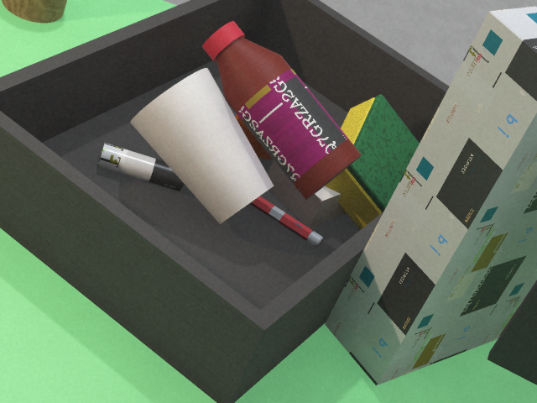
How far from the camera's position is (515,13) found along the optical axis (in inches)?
27.56

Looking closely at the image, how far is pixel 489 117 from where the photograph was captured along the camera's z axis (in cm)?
70.4

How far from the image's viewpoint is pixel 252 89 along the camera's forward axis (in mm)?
849

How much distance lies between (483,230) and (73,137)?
334 millimetres

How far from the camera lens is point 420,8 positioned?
127.79 inches

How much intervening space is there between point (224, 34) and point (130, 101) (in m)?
0.142

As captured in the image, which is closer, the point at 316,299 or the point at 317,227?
the point at 316,299

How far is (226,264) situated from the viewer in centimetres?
85.9

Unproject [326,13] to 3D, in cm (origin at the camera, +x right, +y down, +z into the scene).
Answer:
(5.1, -16.5, 104.4)

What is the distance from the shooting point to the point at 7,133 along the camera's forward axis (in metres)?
0.774

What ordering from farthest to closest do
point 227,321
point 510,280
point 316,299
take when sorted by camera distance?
point 510,280
point 316,299
point 227,321

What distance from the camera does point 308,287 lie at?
756mm

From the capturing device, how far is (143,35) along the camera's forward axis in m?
0.923

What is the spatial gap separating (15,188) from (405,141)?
33.4cm

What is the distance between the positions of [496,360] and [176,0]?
2.183 m

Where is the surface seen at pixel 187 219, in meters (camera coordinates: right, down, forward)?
(-0.060, 0.013, 0.882)

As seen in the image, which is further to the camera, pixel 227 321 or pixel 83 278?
pixel 83 278
